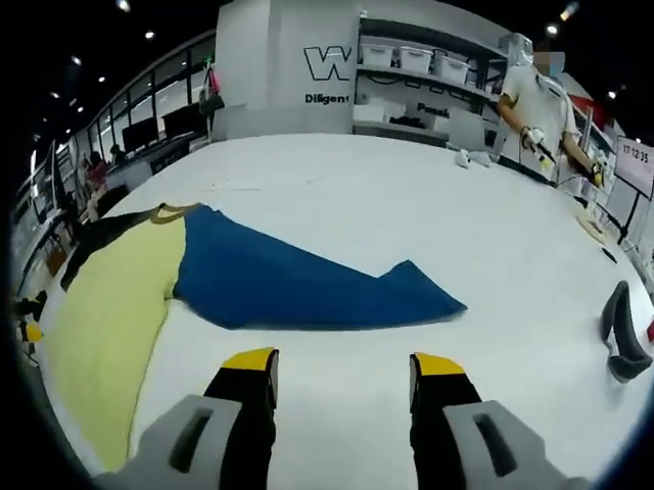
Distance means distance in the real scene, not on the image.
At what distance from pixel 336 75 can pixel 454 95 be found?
139.8 cm

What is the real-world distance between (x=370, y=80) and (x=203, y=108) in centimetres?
192.1

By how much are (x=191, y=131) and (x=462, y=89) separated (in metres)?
2.983

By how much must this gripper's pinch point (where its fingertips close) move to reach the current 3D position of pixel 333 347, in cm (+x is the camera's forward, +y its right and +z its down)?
(3.7, -1.6, 1.9)

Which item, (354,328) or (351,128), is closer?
(354,328)

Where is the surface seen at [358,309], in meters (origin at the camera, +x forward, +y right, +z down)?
(0.189, 0.017, 0.048)

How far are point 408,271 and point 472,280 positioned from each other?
0.085 m

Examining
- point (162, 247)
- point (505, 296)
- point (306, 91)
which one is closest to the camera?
point (505, 296)

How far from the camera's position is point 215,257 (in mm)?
230

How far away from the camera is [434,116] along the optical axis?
164.0cm

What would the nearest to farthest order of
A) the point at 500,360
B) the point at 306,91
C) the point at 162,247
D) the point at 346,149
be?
the point at 500,360 → the point at 162,247 → the point at 346,149 → the point at 306,91

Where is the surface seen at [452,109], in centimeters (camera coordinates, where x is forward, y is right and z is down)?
(140.7, 101.3, -131.2)

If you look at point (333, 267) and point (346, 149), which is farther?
point (346, 149)

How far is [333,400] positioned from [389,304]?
0.329 feet

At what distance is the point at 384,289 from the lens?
0.677 ft

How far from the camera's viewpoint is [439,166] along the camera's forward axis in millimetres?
553

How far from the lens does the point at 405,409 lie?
0.123m

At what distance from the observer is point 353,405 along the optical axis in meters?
0.128

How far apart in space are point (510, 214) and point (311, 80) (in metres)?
2.525

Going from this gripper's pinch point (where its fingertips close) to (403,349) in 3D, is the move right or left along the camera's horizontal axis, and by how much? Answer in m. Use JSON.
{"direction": "right", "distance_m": 0.042}

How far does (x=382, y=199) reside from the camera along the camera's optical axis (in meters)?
0.358

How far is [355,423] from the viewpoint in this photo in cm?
11.7

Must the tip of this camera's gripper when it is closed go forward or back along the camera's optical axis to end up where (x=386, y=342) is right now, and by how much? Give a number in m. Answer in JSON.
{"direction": "forward", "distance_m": 0.040}

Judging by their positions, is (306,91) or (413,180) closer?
(413,180)

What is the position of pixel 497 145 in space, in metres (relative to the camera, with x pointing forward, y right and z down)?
(1.512, 1.578, -1.104)

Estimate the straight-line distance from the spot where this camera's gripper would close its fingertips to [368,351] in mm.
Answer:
43

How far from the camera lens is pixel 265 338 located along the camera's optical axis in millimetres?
167
